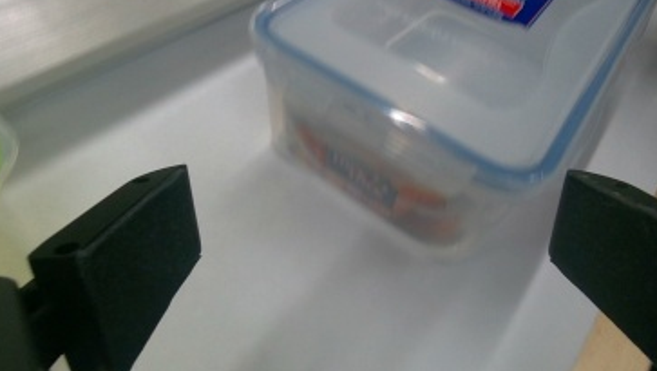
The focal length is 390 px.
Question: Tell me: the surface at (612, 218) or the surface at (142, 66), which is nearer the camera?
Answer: the surface at (612, 218)

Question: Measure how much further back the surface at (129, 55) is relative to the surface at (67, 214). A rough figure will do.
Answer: 55 millimetres

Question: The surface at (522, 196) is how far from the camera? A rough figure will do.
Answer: 124 millimetres

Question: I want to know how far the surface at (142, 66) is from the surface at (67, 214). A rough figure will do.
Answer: 102 millimetres

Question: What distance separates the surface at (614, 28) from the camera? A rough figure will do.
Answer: 175 millimetres

